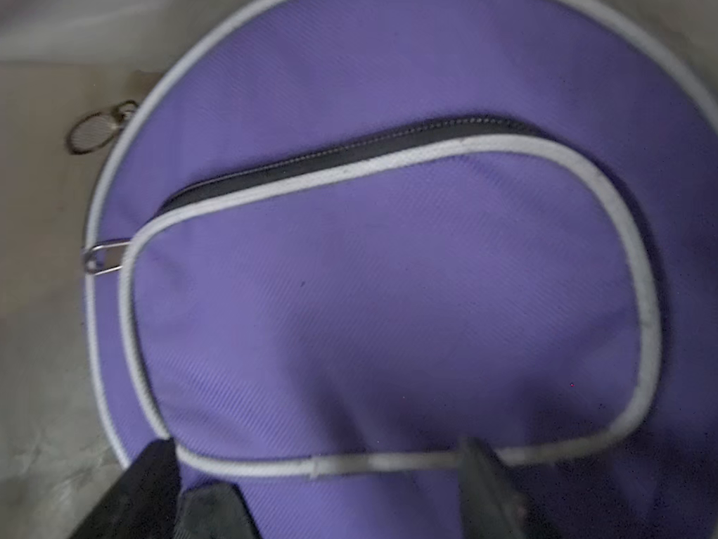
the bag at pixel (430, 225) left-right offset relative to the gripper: 3 centimetres to the right
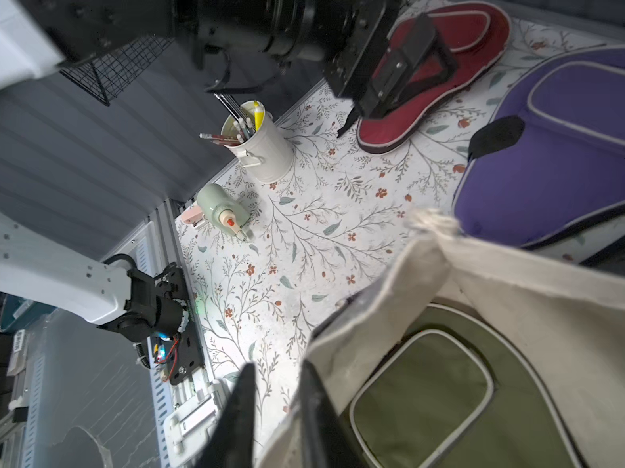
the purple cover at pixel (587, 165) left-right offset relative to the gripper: 33 centimetres to the right
